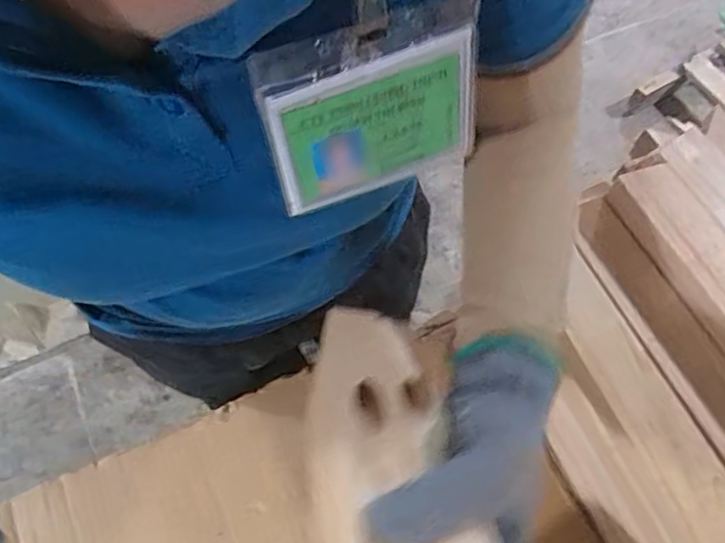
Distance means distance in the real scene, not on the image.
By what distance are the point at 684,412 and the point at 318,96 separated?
36.3 cm

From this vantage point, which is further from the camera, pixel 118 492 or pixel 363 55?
pixel 118 492

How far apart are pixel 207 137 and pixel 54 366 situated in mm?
1275

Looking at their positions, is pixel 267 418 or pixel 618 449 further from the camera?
pixel 267 418

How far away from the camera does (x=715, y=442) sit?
0.413 metres

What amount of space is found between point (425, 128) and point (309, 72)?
0.066m

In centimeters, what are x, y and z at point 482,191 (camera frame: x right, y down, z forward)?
(7.7, -5.2, 36.6)

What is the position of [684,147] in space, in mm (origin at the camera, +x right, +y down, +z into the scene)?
(281, -108, 495)

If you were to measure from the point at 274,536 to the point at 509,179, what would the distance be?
1.293ft

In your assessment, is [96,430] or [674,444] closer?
[674,444]

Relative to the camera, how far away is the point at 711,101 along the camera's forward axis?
5.459 feet

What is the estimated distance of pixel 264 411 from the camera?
0.584 metres

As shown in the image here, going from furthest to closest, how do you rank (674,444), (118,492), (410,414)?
1. (118,492)
2. (674,444)
3. (410,414)

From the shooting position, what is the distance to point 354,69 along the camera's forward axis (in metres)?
0.235

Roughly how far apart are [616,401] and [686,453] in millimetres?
58

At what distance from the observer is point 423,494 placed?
0.826 feet

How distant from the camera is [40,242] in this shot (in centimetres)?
26.0

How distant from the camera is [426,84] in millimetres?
254

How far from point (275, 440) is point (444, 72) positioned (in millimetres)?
429

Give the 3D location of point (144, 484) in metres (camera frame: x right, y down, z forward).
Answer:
(-0.208, 0.204, 0.552)

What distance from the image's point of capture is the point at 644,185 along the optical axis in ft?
1.558

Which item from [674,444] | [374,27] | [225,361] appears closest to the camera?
[374,27]

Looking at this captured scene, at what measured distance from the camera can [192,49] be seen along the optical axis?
227 millimetres
